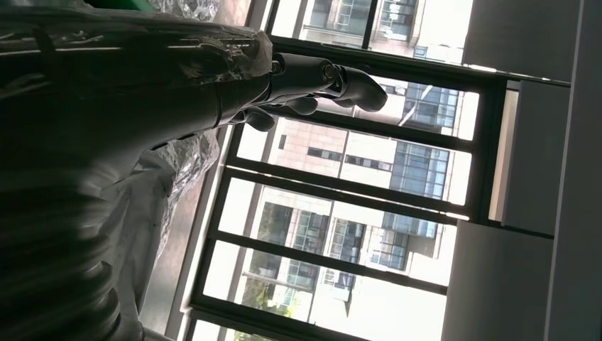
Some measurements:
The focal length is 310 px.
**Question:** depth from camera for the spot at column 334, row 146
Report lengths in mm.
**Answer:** 2906 mm

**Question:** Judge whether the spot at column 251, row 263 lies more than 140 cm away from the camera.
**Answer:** yep

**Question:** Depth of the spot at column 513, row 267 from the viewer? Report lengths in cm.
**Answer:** 237.0 cm

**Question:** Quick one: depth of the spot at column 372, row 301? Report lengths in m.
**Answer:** 2.638 m

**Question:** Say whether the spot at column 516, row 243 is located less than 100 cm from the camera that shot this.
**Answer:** nope

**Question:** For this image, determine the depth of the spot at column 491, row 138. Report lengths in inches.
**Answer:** 103.7 in

